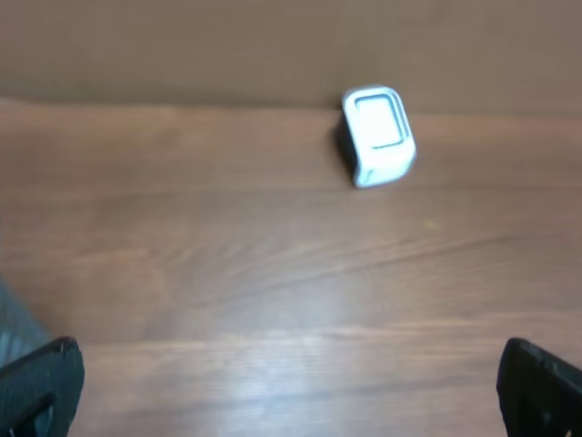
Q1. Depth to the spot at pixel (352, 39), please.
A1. Approx. 0.583 m

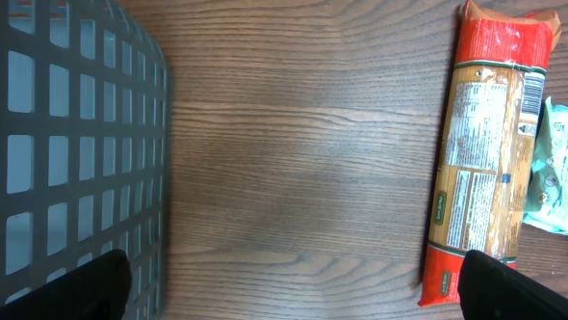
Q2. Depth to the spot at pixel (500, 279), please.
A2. Approx. 0.073 m

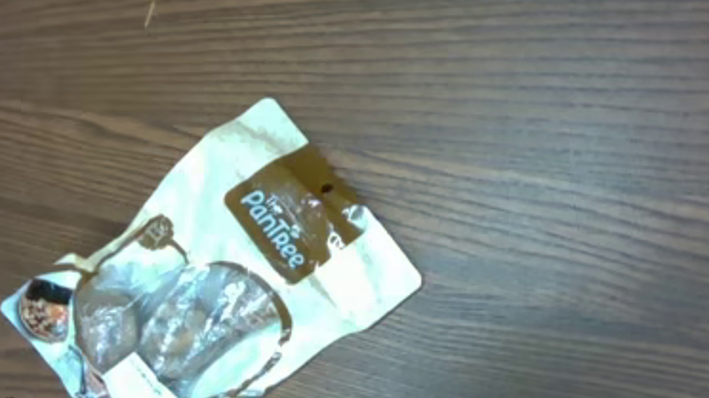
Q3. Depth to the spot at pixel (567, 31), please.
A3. Approx. 0.374 m

